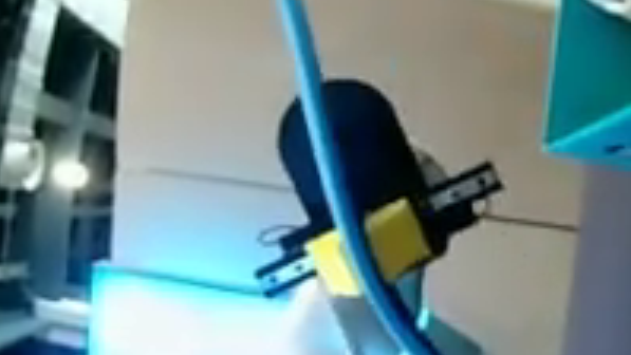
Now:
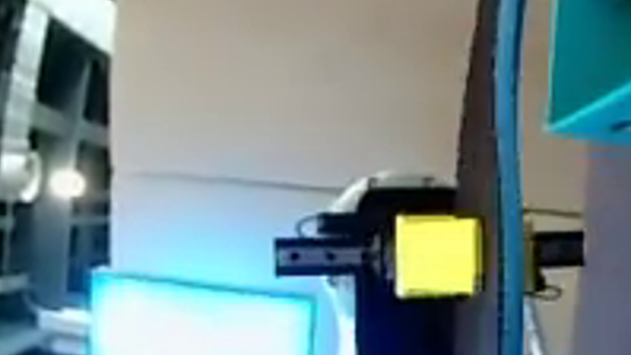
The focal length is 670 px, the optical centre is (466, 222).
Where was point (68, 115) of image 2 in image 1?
[74, 106]
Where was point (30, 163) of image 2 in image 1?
[34, 152]
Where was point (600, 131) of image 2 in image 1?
[594, 153]
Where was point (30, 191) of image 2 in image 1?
[32, 180]
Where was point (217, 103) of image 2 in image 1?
[223, 103]
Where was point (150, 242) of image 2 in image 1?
[153, 238]
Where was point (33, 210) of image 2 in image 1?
[35, 199]
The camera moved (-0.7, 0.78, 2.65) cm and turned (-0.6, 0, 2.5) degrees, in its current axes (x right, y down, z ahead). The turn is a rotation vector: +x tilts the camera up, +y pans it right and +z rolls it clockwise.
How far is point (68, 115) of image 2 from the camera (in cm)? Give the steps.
Same point in image 1: (74, 106)
Lens distortion: too large to triangulate
Depth ≈ 595.0 cm
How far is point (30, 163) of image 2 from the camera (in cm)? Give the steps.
Same point in image 1: (34, 152)
Lens distortion: too large to triangulate
Depth ≈ 546.4 cm
